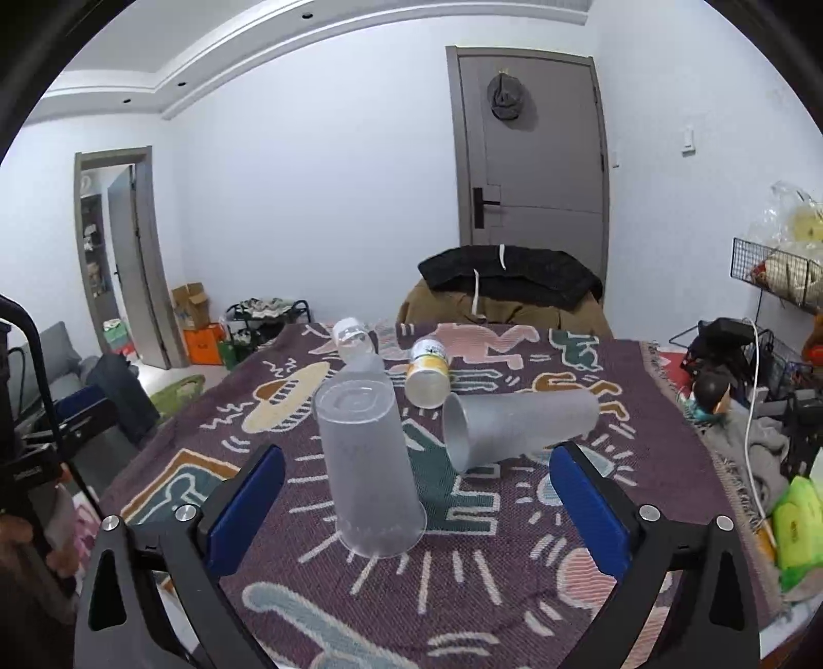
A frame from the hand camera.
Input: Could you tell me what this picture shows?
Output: Two dark gripper arms with blue pads reach over a table with a patterned purple cloth holding frosted cups and small containers, in a white-walled room with a grey door.
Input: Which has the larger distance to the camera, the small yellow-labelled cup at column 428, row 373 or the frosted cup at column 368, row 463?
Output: The small yellow-labelled cup.
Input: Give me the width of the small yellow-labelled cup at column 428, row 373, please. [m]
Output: 0.058 metres.
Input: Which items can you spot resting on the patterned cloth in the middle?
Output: There are frosted plastic cups, a clear container and a small container with a yellow label.
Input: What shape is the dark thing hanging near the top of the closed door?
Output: It looks roughly round.
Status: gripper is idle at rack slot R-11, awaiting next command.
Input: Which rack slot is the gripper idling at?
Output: The gripper is idling at rack slot R-11.
